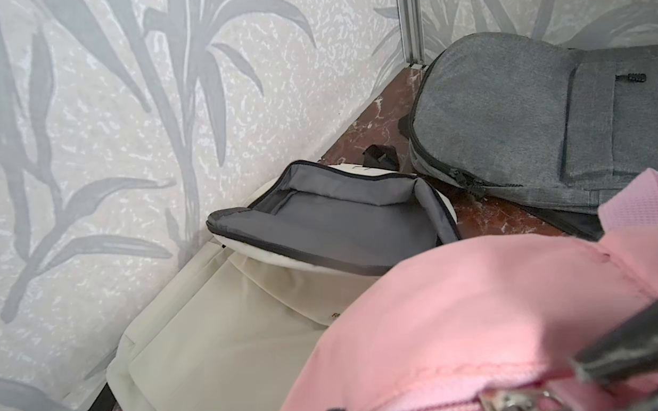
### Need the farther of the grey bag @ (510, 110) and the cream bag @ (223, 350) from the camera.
The grey bag.

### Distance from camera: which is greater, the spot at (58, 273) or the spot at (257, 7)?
The spot at (257, 7).

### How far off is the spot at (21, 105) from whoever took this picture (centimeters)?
35.5 cm.

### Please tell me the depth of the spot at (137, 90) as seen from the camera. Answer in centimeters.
42.4 cm.

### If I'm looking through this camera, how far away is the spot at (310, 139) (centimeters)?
64.6 cm.

